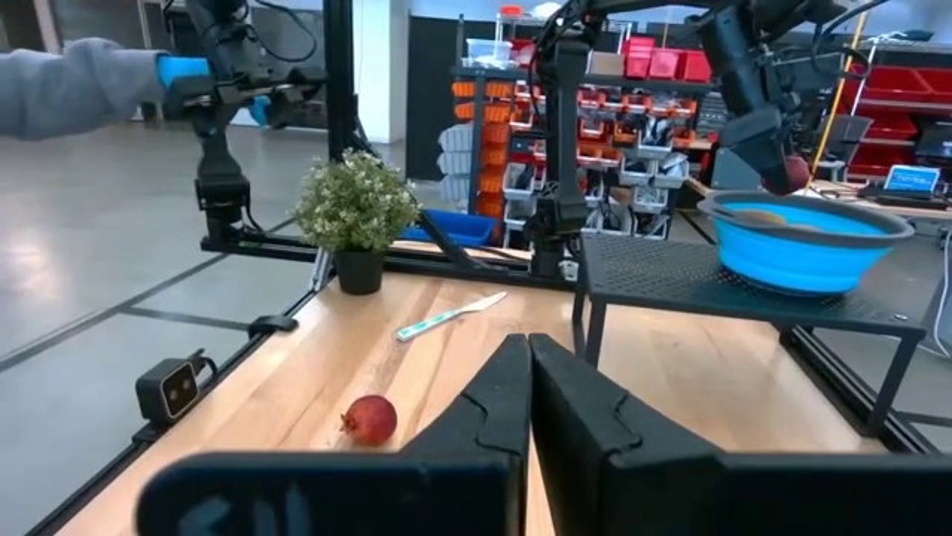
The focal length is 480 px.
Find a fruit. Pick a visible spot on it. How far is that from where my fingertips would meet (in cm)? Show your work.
Where the fingertips would meet: at (524, 352), depth ~ 10.9 cm
Fruit: at (368, 425), depth ~ 44.1 cm
Forward = object depth - fingertip depth = 44.1 - 10.9 = 33.2 cm
Right of the fingertips ~ -11.2 cm
Down from the fingertips ~ 12.4 cm
Distance = sqrt(forward**2 + right**2 + down**2) = sqrt(33.2**2 + (-11.2)**2 + 12.4**2) = 37.2 cm
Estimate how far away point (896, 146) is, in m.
3.796
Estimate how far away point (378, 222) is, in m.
0.681
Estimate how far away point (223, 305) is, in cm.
247.3
